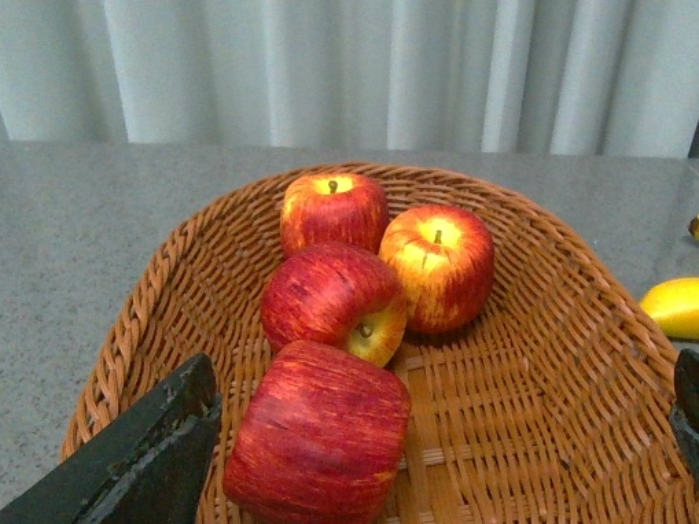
Work out whether point (x=230, y=80) or point (x=625, y=316) is the more distant one.
=> point (x=230, y=80)
Do you think point (x=317, y=67) or point (x=344, y=306) is closer to the camera?
=> point (x=344, y=306)
For this image, determine the depth of point (x=367, y=365). I need it in mm. Roughly is fine.
=> 215
Range to point (x=585, y=148) in mm? Roughly is fine.
=> 611
